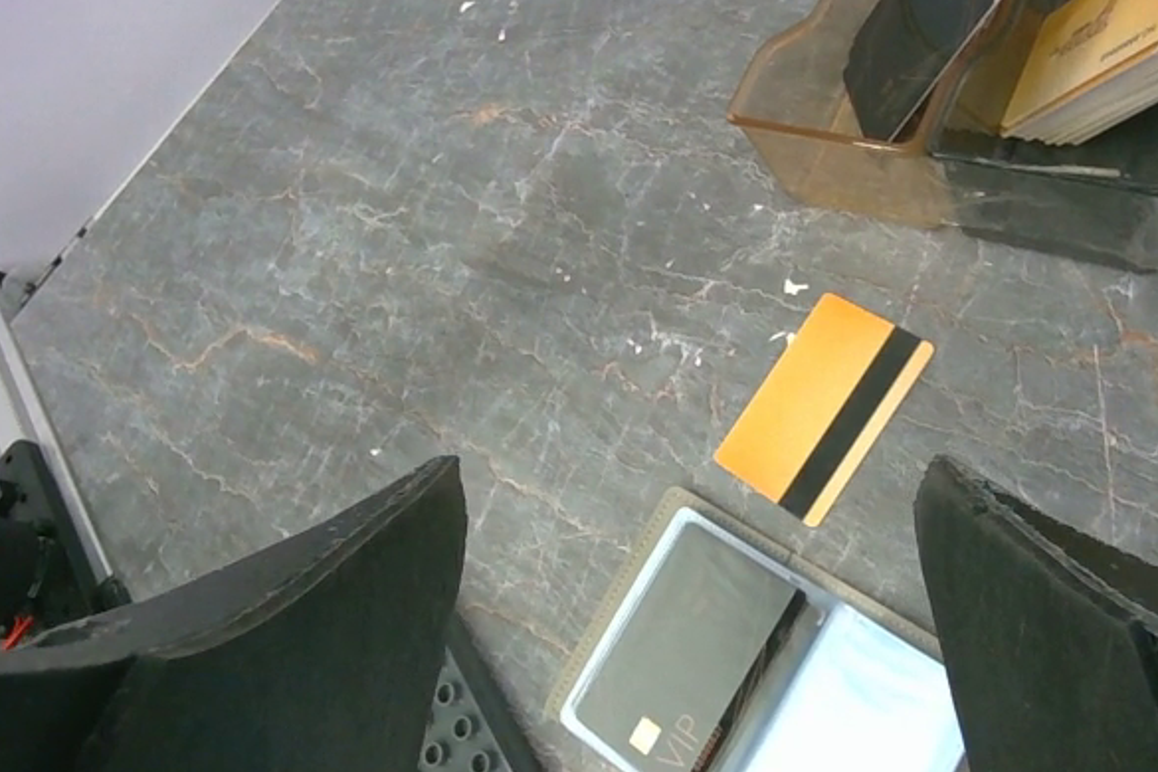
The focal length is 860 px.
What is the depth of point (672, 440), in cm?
36.6
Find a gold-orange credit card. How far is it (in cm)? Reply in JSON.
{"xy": [852, 363], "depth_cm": 34.4}
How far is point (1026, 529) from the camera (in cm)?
10.6
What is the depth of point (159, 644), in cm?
7.0
